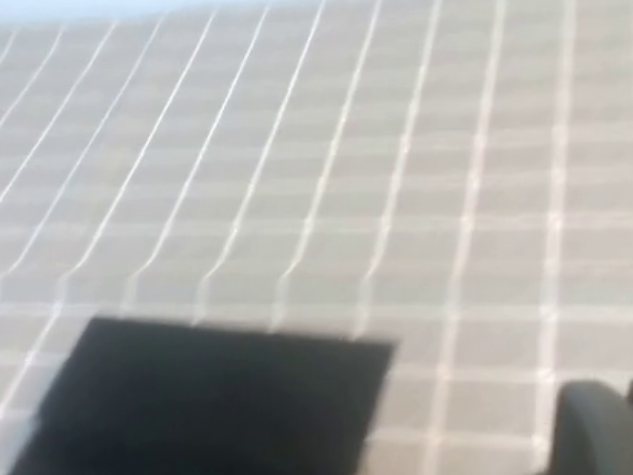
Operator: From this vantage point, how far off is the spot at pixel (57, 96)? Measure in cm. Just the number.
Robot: 79.4
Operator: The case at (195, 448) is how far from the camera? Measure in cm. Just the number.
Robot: 42.0
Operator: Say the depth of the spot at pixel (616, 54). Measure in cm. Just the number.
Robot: 66.2
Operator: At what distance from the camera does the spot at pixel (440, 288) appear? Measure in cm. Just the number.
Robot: 52.8
